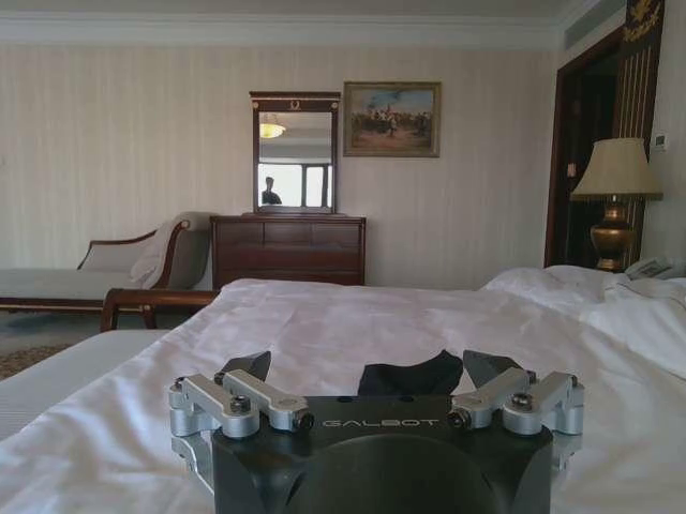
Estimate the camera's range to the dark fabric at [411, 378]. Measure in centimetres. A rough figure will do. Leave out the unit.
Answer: 58
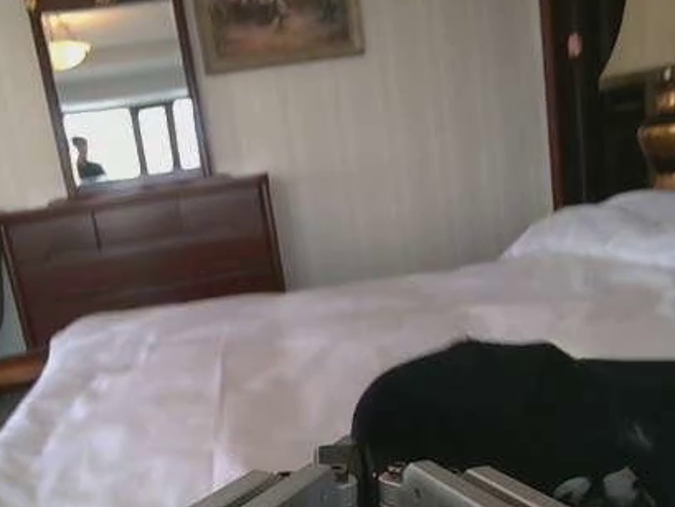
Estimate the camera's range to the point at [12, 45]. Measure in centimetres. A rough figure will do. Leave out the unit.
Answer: 302
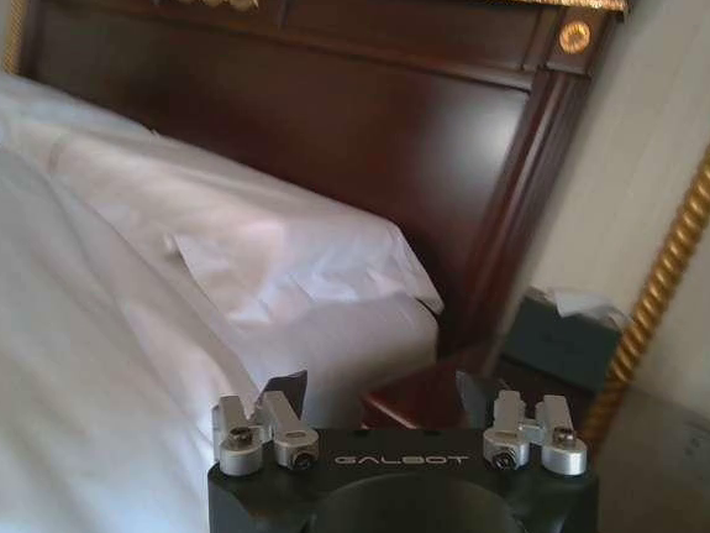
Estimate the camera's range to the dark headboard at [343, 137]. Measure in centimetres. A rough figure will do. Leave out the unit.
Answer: 103
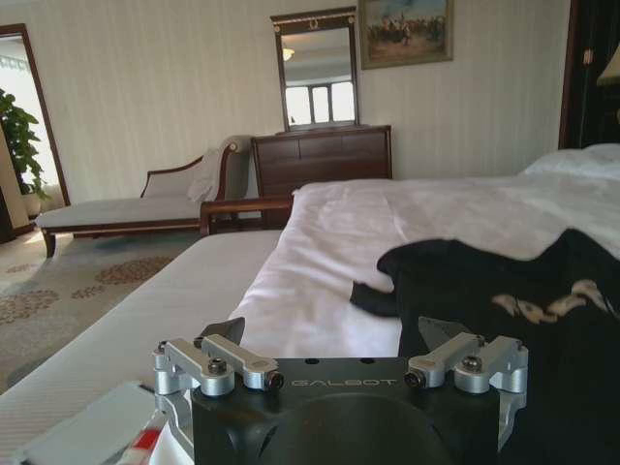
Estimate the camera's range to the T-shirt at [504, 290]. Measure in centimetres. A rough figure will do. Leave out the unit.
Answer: 52
